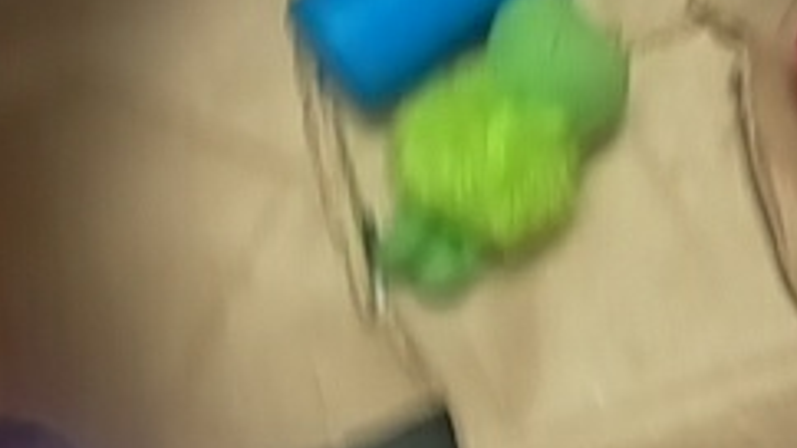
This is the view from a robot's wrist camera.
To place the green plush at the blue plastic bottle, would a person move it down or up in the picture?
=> Up
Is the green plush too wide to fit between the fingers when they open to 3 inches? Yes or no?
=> No
